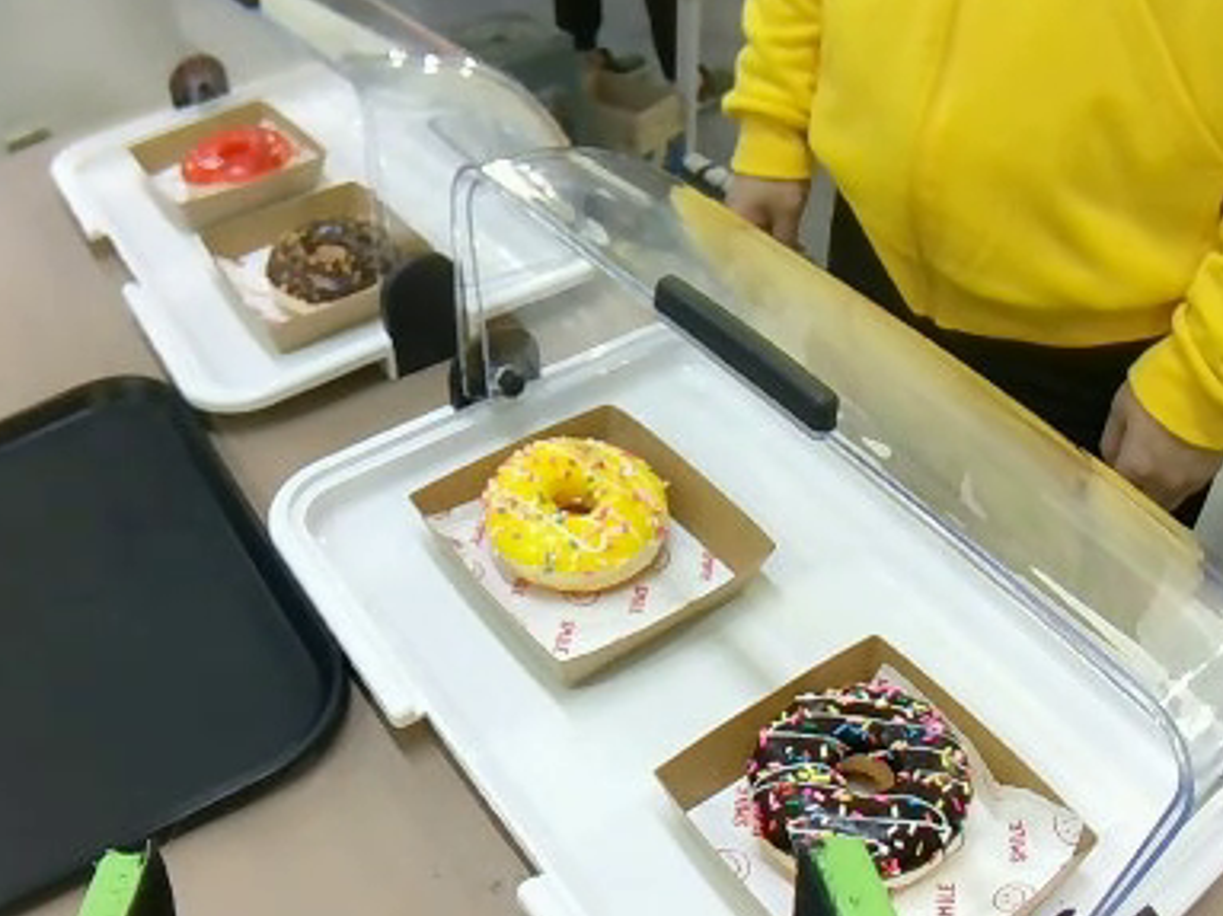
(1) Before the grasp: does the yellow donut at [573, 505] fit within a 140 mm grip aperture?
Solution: yep
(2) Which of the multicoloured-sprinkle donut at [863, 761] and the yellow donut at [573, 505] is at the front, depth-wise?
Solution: the multicoloured-sprinkle donut
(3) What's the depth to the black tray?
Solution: 565 mm
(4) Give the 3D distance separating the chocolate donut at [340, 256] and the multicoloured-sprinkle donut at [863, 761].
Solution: 502 mm
